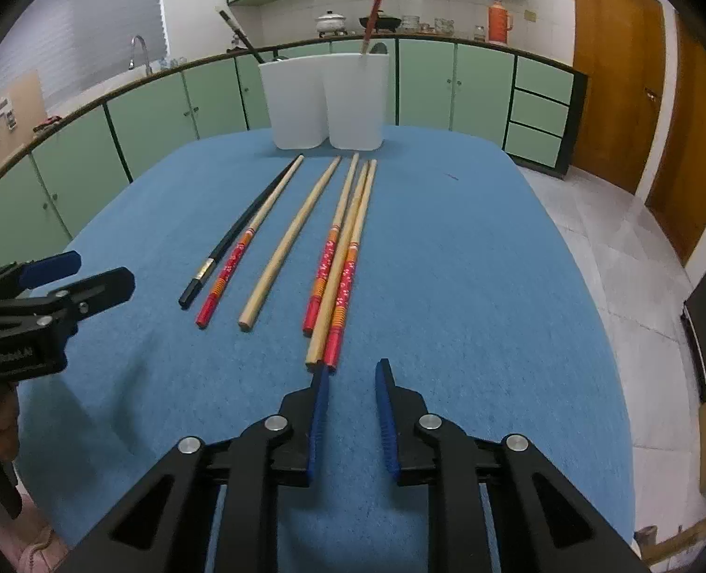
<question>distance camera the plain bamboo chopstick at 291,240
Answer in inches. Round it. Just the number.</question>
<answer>7</answer>
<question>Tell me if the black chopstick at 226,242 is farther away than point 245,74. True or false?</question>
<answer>false</answer>
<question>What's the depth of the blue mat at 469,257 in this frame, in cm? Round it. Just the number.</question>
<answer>17</answer>
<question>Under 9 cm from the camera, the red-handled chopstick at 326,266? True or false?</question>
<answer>false</answer>
